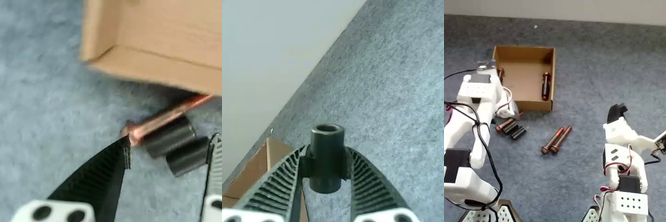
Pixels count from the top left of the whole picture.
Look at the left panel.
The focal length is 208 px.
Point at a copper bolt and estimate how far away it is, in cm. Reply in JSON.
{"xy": [165, 116], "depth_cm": 14.2}
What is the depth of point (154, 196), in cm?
18.0
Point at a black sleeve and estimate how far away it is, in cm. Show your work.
Pixel: (170, 136)
Opposite edges: (146, 150), (191, 125)
Apparent size = sqrt((191 - 146)^2 + (150 - 125)^2) = 51 px
True size ≈ 3.6 cm
Depth = focal length * true size / apparent size = 208 * 3.6 / 51 = 14.7 cm
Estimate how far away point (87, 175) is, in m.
0.10
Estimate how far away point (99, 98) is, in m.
0.14
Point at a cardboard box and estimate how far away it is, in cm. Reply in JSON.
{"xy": [186, 51], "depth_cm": 12.9}
